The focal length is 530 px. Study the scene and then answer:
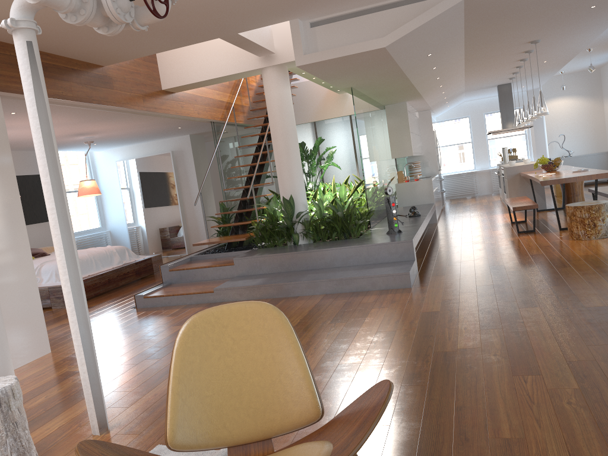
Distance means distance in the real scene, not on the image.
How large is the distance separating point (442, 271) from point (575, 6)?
3.09m

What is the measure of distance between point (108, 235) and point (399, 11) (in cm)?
834

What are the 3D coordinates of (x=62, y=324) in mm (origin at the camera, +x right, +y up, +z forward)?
(-2615, -1046, 5706)

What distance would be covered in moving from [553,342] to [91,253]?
21.3 ft

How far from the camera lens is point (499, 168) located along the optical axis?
1136 cm

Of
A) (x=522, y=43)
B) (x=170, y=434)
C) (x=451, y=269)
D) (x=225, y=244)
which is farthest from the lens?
(x=225, y=244)

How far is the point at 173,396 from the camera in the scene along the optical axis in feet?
6.12

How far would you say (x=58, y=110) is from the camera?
19.7 feet

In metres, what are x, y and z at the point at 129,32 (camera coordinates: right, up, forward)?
(-1.58, 1.76, 4.76)

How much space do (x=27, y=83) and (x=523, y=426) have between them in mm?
2819

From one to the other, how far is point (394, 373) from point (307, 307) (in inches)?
74.3

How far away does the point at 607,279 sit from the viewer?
4316 millimetres

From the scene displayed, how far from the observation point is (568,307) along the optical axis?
3.75 metres

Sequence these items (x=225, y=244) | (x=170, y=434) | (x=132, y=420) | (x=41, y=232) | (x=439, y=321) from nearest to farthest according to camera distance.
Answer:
(x=170, y=434)
(x=132, y=420)
(x=439, y=321)
(x=225, y=244)
(x=41, y=232)

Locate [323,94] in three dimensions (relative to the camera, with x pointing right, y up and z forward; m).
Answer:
(0.39, 2.69, 10.56)

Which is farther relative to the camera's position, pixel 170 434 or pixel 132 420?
pixel 132 420

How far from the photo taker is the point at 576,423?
2217 mm

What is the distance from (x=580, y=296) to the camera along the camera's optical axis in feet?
13.0

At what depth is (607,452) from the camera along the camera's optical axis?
198cm

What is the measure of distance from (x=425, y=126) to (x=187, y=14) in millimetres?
8322

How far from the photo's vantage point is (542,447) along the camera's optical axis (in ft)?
6.83

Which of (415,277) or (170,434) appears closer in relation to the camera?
(170,434)

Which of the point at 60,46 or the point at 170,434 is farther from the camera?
the point at 60,46
